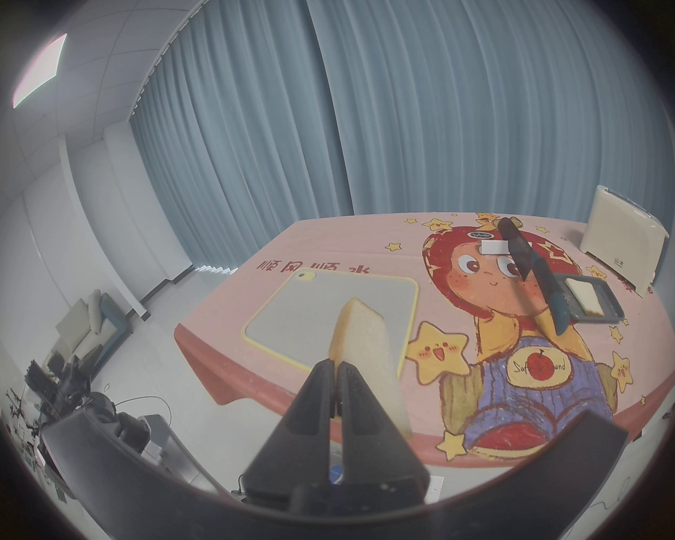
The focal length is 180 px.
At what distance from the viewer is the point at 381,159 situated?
2.932 feet

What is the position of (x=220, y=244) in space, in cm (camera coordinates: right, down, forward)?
(-141.0, -31.6, 198.3)

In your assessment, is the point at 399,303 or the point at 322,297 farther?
the point at 322,297

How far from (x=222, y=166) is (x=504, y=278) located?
191.0 cm

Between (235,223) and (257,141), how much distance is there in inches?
34.22

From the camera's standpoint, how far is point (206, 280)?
2296 mm

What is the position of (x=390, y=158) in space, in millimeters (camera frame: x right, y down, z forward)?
(290, -611, 878)

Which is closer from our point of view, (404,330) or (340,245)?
(404,330)

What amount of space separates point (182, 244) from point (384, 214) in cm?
324.5

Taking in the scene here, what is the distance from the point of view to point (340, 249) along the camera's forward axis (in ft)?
1.470

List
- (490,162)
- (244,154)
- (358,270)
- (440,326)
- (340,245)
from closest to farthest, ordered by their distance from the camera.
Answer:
(440,326), (358,270), (340,245), (490,162), (244,154)

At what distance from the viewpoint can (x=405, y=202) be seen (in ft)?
3.308

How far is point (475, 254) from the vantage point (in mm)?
316

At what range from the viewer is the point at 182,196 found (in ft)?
5.712

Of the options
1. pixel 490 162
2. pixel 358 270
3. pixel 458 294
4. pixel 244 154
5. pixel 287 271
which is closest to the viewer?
pixel 458 294

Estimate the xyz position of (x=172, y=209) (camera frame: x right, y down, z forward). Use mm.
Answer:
(-2363, -872, 1985)

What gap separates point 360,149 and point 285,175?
56.8cm

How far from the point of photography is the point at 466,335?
19.5 cm

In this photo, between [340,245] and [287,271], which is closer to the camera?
[287,271]

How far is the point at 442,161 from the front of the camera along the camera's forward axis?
2.559 ft

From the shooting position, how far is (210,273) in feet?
8.073

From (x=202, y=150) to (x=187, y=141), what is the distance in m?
0.277

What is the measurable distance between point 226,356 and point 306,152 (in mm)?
1157
